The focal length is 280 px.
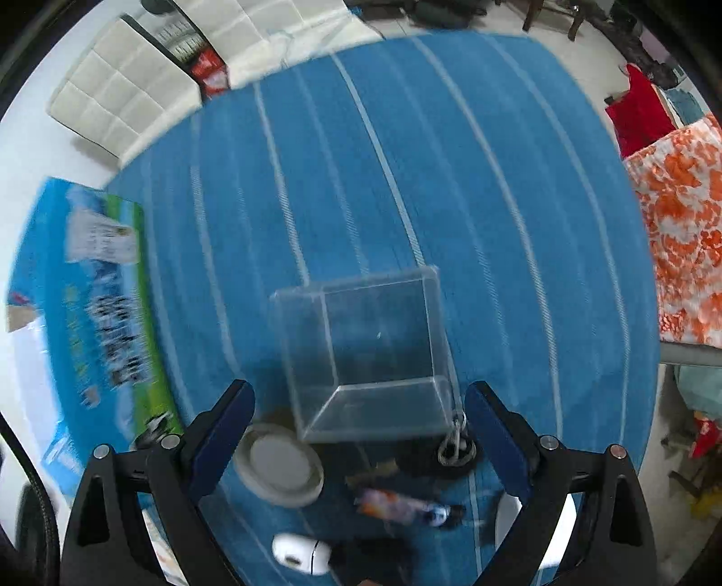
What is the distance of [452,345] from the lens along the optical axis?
155mm

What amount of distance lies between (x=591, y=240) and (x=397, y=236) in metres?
0.137

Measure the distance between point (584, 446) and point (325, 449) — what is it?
19.6 cm

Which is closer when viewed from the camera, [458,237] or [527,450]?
[527,450]

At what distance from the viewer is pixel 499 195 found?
0.147 metres

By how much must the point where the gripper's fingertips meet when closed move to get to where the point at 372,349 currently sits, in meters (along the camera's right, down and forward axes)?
(0.002, -0.009, 0.033)

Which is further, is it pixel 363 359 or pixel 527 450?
pixel 363 359

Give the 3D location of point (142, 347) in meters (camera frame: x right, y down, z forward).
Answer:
(-0.188, 0.037, 0.174)

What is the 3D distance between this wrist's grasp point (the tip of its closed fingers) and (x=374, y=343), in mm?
35

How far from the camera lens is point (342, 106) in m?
0.154

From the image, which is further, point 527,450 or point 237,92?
point 237,92

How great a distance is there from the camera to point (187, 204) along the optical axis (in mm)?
171

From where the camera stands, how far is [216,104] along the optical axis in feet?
0.547

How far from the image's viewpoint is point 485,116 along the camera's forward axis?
143 millimetres

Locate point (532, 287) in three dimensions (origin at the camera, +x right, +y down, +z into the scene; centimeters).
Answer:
(10.0, -1.0, 14.7)

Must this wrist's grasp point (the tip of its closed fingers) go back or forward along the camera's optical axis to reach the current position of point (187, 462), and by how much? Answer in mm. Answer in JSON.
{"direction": "back", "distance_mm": 72}

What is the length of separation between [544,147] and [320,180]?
0.155m

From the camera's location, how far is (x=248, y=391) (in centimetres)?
10.1

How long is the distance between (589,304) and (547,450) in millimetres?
131

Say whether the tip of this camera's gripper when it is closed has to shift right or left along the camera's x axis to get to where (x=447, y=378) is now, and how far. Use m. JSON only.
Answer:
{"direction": "right", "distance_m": 0.047}

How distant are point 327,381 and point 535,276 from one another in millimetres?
143

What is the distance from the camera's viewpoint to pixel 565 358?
5.69 inches

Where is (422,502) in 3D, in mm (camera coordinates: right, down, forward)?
(38, 138, 154)

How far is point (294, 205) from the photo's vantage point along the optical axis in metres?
0.162

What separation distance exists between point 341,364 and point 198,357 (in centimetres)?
10.9
